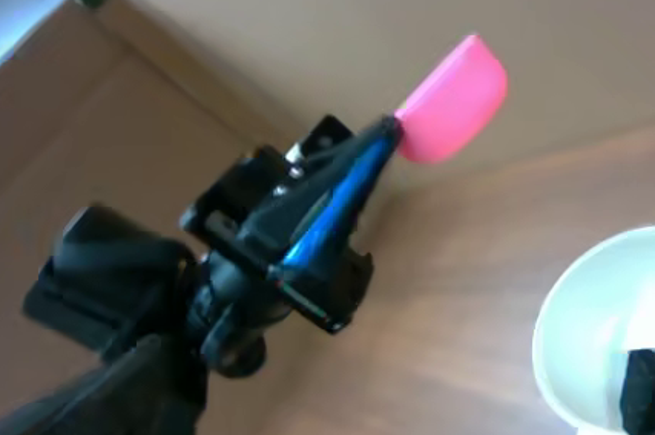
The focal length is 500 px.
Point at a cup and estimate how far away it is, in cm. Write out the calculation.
Pixel: (451, 100)
Edge pixels: (401, 155), (496, 60)
Size in pixels = sqrt((496 - 401)^2 + (155 - 60)^2) = 134 px
Actual size ≈ 6.7 cm
Distance from the camera = focal length * actual size / size in pixels = 500 * 6.7 / 134 = 25.0 cm
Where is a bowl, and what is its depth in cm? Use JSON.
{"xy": [652, 319], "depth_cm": 42.8}
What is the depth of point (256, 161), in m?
0.284
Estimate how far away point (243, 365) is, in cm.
31.4
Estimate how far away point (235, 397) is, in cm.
97.3
